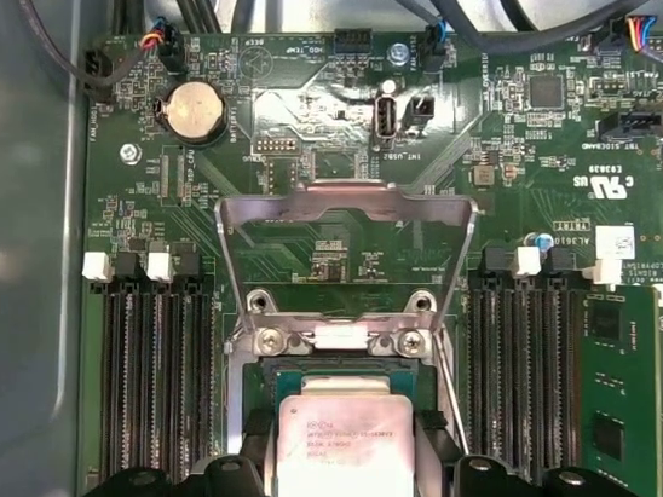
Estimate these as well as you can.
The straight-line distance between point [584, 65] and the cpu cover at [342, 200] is 3.8 inches.
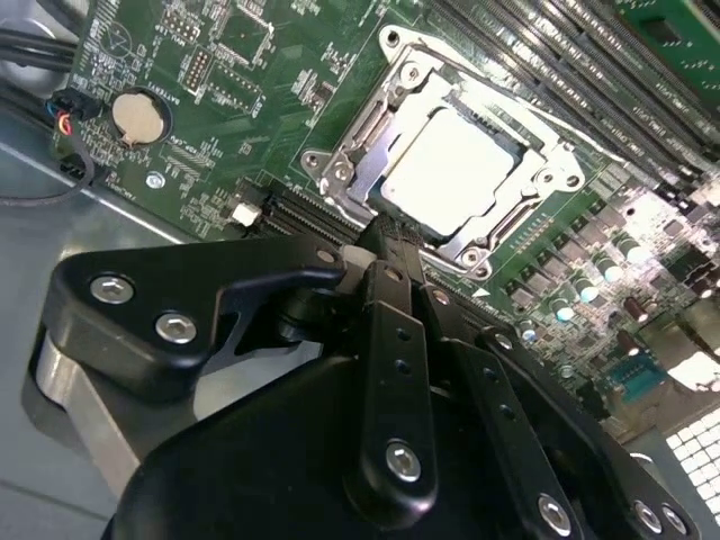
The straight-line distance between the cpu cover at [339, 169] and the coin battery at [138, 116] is 3.2 inches.
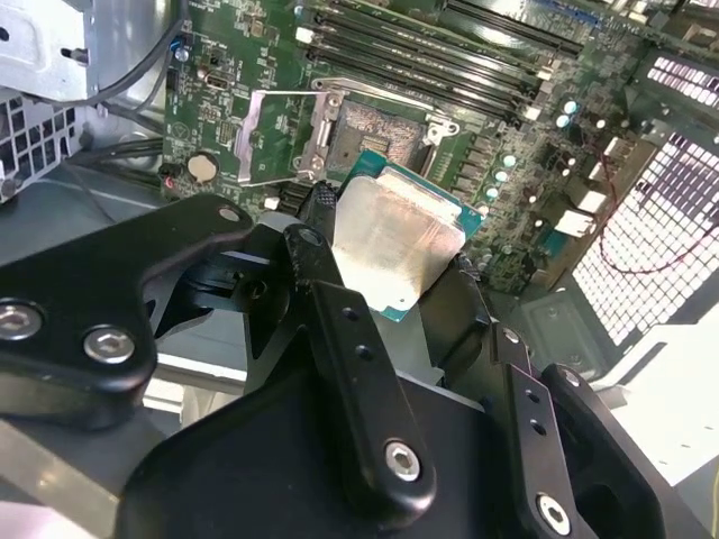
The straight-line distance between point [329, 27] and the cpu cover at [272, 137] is 3.2 inches.
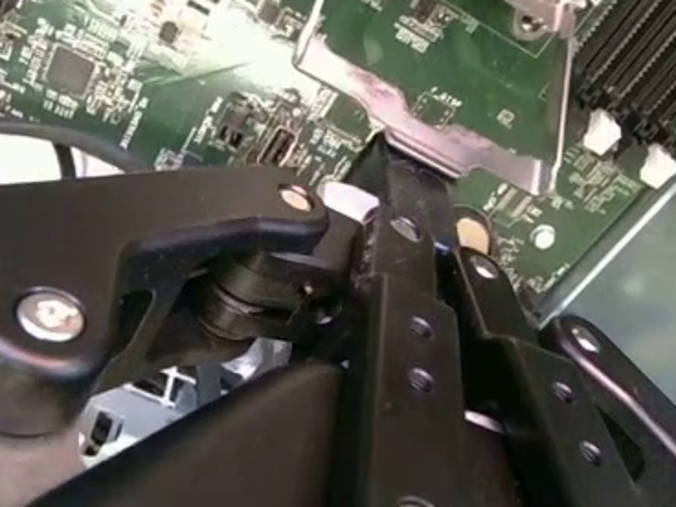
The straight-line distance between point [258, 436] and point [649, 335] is 7.9 inches.
